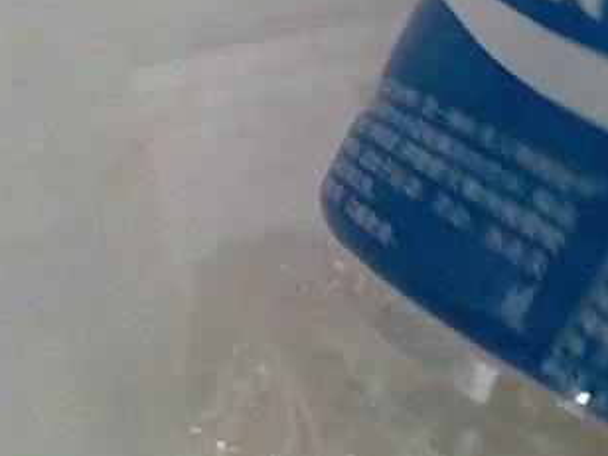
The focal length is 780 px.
[request] Find the distance between the spot at x=6, y=383 and the camera.
(A) 14.9 centimeters (B) 6.8 centimeters
[reply] (A) 14.9 centimeters
[request] In terms of depth, which comes first from the camera: the spot at x=520, y=314 or the spot at x=133, y=247?
(A) the spot at x=520, y=314 (B) the spot at x=133, y=247
[reply] (A) the spot at x=520, y=314
[request] I want to know how far the spot at x=121, y=125 is from the camera.
(A) 2.3 centimeters (B) 7.6 centimeters (C) 4.2 centimeters (D) 13.8 centimeters
[reply] (D) 13.8 centimeters
[request] How far back from the lens is the spot at x=289, y=291?
(A) 9.0 centimeters (B) 13.7 centimeters (C) 20.8 centimeters
[reply] (B) 13.7 centimeters
